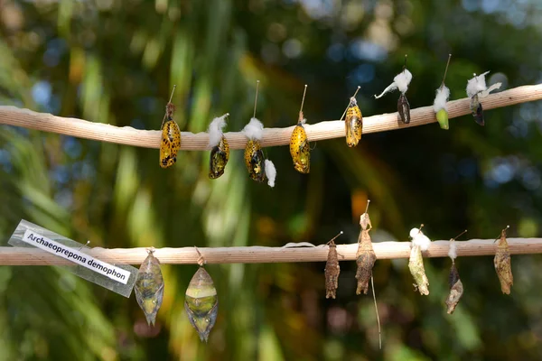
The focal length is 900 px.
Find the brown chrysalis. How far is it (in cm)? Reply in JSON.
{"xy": [364, 254], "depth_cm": 46.8}
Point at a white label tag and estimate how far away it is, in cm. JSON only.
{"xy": [76, 256], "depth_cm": 46.3}
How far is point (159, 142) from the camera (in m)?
0.472
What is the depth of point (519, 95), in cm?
47.0
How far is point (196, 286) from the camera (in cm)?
47.2
